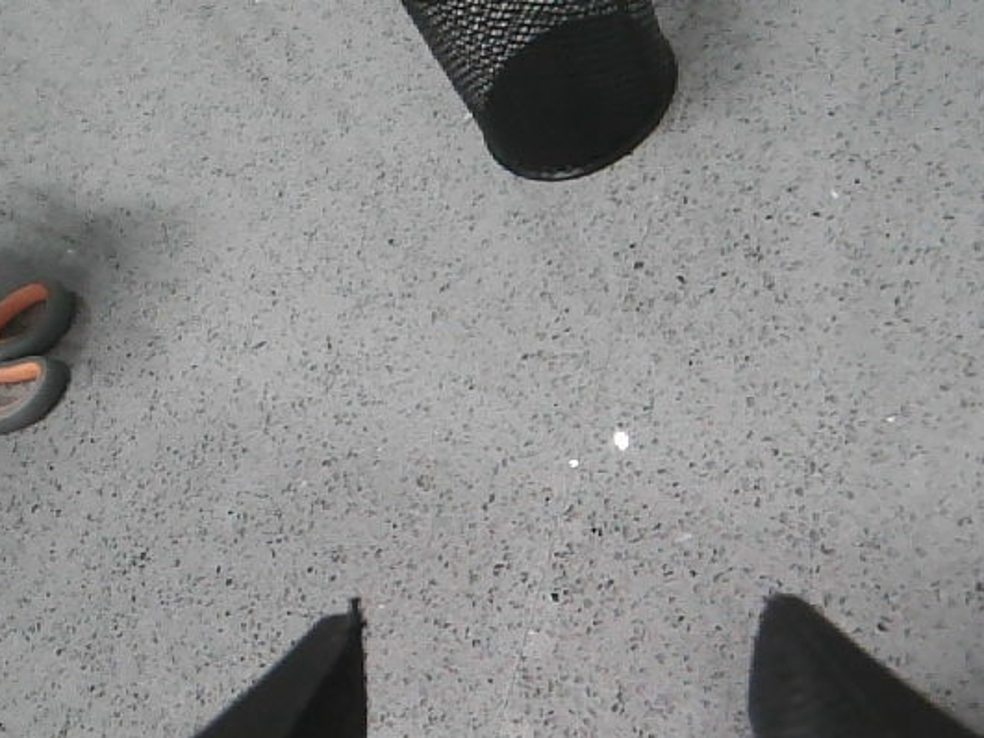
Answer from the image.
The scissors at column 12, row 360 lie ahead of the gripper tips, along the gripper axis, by 30.7 centimetres.
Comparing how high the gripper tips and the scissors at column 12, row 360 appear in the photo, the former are lower.
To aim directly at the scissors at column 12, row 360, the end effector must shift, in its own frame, down.
